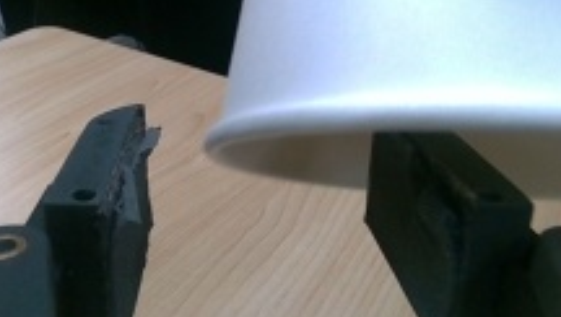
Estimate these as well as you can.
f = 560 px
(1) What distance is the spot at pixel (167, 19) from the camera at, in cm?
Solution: Estimated at 128.6 centimetres.
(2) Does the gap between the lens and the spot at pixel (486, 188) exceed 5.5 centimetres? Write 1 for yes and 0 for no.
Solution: 1
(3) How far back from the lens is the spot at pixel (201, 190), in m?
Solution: Close to 0.329 metres.
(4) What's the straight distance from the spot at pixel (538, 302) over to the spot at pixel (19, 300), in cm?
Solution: Estimated: 6.0 centimetres.
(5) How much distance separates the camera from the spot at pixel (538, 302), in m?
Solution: Roughly 0.073 metres from the viewpoint.
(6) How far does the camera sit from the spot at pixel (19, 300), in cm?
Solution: About 5.8 centimetres.
